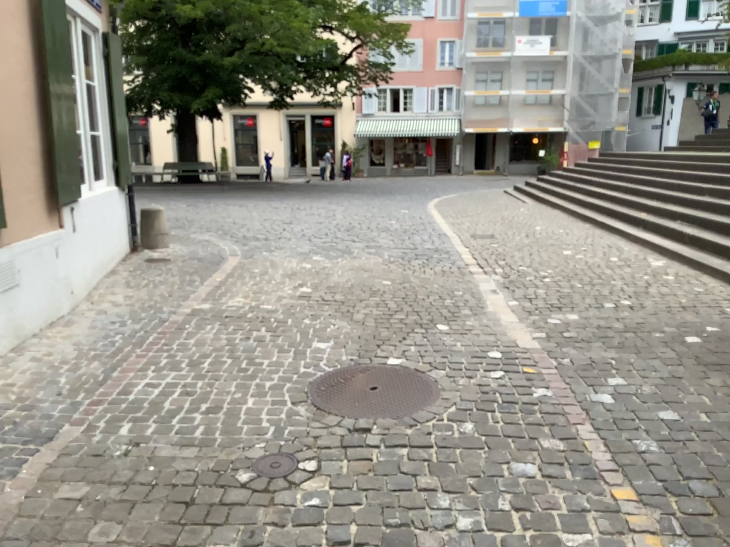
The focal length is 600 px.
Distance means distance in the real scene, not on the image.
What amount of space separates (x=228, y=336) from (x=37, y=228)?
5.22 ft

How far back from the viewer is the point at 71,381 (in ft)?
10.6

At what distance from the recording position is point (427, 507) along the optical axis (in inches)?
86.1

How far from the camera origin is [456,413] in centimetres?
290

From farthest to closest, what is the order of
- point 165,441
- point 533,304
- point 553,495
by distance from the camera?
point 533,304, point 165,441, point 553,495

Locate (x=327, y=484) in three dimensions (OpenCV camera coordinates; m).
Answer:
(-0.12, 0.82, 2.33)

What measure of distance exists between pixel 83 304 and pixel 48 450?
2.14 metres

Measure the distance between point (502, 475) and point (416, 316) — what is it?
2.06 metres

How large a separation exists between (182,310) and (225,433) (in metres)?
1.89

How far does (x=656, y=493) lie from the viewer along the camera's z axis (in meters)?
2.27

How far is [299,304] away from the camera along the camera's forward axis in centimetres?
461

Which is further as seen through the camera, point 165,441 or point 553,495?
point 165,441

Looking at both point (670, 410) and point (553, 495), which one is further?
point (670, 410)

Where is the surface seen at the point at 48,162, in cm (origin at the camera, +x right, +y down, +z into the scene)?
(-217, -78, 417)

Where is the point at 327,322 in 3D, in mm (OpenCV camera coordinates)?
(-220, 342, 4238)

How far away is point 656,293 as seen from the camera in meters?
4.90

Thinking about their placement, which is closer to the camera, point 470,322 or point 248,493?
point 248,493

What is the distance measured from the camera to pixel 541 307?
14.9 ft

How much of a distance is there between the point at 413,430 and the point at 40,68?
3.50 metres

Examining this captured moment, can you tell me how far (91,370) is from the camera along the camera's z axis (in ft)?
11.0

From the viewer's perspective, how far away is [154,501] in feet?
7.29

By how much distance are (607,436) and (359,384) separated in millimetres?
1240

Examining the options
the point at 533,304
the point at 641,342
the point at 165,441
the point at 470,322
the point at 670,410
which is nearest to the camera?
the point at 165,441
